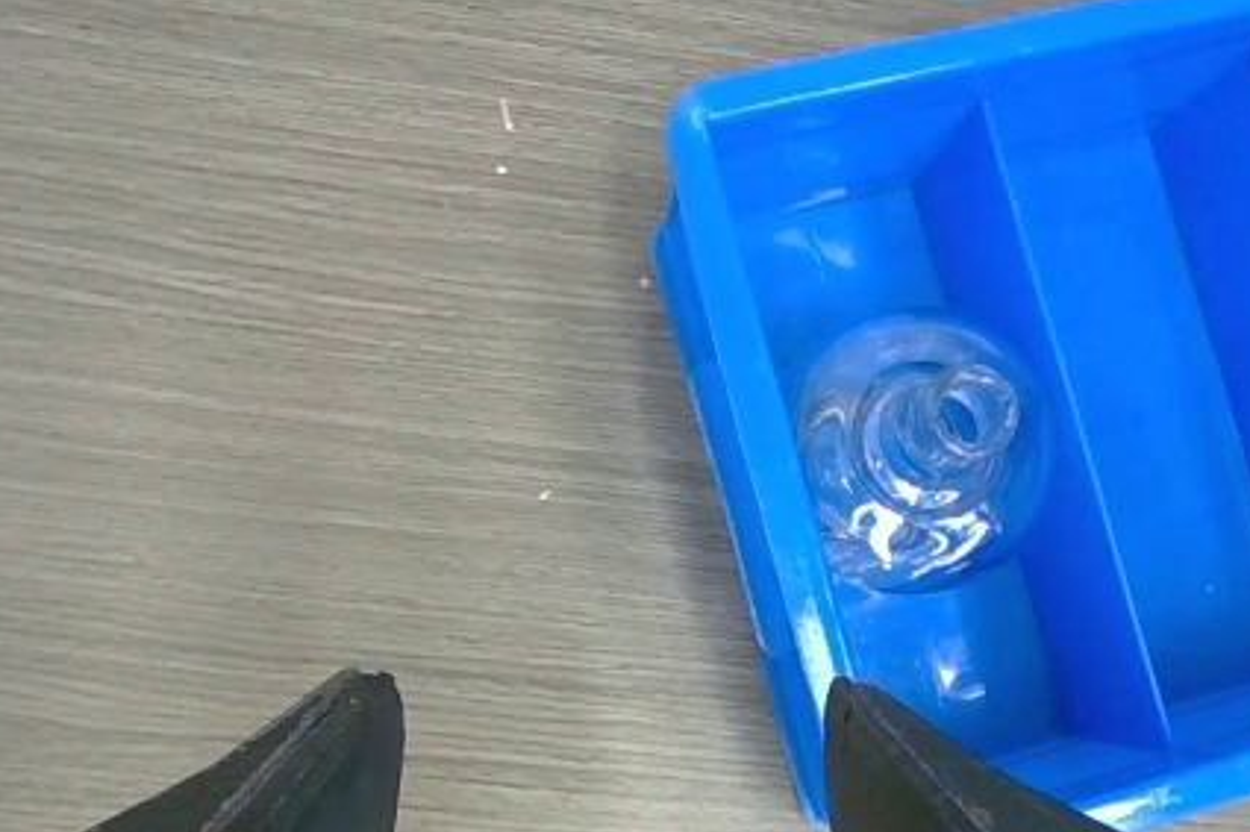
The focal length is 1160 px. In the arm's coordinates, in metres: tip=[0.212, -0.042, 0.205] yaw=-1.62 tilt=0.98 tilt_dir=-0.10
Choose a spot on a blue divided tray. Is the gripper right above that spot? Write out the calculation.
Blue divided tray: pixel (1210, 627)
Spot straight below the gripper: (562, 689)
Error right in the image ~ 0.203 m
Error up in the image ~ 0.019 m
Image right, in the arm's axes = (cos(yaw), sin(yaw)) = (cos(-1.62), sin(-1.62)) = (-0.049, -0.999)
Image up, in the arm's axes = (-sin(yaw), cos(yaw)) = (0.999, -0.049)
Move = error right * image right + error up * image up = 0.203 * (-0.049, -0.999) + 0.019 * (0.999, -0.049) = (0.009, -0.204) m
Target = tip + move = (0.212, -0.042) + (0.009, -0.204) = (0.221, -0.246) m
Distance to move = sqrt(0.009**2 + (-0.204)**2) = 0.204 m
Lined up (within 0.02 m)? 0.204 >= 0.02, so no
